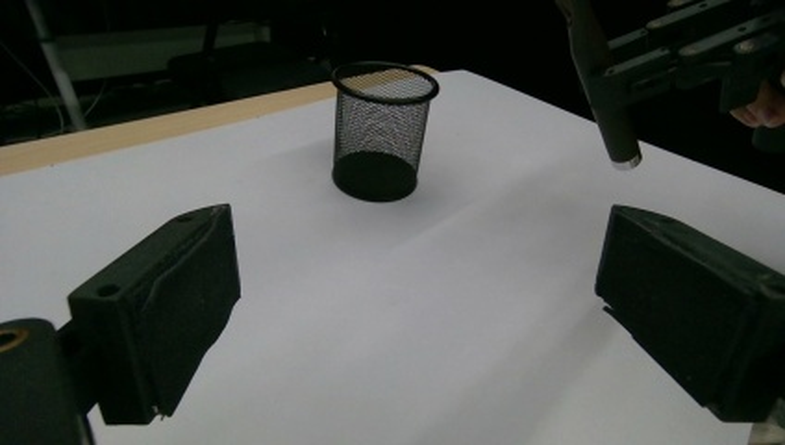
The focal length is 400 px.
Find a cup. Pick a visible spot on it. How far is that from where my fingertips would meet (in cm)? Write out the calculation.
Where the fingertips would meet: at (426, 249), depth ≈ 11.4 cm
Cup: at (386, 169), depth ≈ 34.7 cm
Ahead = object depth − fingertip depth = 34.7 − 11.4 = 23.3 cm
Right of the fingertips ≈ -1.5 cm
Down from the fingertips ≈ -5.3 cm
Distance = √(ahead² + right² + down²) = √(23.3² + (-1.5)² + (-5.3)²) = 23.9 cm
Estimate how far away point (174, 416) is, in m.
0.202
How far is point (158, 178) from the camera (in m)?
0.355
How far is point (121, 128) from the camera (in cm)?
45.3
